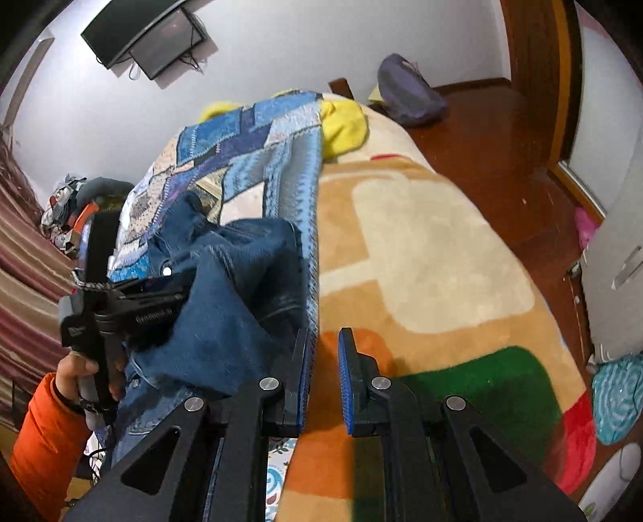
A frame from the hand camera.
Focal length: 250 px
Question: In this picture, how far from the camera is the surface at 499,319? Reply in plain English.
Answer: I'd estimate 16.6 centimeters.

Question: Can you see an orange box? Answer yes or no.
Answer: no

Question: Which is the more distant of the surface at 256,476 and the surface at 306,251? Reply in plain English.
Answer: It would be the surface at 306,251.

